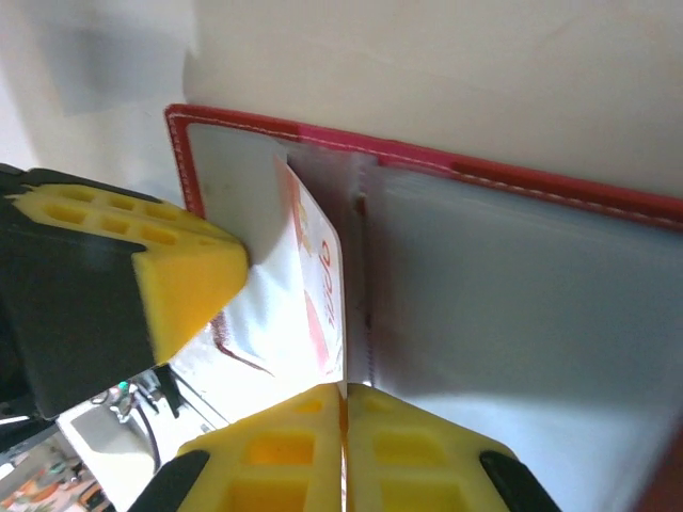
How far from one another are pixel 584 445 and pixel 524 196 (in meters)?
0.05

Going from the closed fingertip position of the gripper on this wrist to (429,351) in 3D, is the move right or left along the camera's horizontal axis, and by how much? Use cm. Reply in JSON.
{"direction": "right", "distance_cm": 2.0}

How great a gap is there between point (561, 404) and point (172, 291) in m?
0.10

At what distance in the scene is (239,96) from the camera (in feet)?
0.37

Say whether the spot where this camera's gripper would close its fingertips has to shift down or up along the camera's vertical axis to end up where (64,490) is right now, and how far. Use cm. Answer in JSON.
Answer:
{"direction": "down", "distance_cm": 185.3}

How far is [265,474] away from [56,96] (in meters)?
0.23

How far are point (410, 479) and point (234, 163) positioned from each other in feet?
0.32

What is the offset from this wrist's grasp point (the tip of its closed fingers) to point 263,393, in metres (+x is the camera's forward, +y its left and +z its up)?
(0.108, 0.038, -0.032)

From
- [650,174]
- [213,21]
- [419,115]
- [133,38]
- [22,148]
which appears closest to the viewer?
[650,174]

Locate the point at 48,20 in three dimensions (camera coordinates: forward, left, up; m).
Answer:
(0.174, 0.122, 0.098)

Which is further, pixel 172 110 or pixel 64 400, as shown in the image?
pixel 172 110

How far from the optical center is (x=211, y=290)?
0.422ft

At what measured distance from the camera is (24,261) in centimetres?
9.7

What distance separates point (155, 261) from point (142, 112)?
0.08m

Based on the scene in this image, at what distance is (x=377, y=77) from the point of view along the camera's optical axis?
83 mm

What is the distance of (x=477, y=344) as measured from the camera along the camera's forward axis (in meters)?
0.09

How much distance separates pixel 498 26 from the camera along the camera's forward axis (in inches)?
2.54

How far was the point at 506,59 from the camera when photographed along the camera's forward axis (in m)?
0.07

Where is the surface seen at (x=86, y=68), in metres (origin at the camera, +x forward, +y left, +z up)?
(0.171, 0.104, 0.077)

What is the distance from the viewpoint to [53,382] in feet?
0.36

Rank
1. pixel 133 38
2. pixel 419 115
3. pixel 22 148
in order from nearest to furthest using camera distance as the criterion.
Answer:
pixel 419 115
pixel 133 38
pixel 22 148

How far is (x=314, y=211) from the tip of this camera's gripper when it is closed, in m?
0.04

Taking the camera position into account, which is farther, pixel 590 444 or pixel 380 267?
pixel 380 267

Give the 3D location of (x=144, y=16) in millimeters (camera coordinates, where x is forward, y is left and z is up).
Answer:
(127, 59, 73)

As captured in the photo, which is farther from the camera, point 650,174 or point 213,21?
point 213,21

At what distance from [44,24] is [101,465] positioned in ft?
2.00

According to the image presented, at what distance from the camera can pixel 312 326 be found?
12.4 centimetres
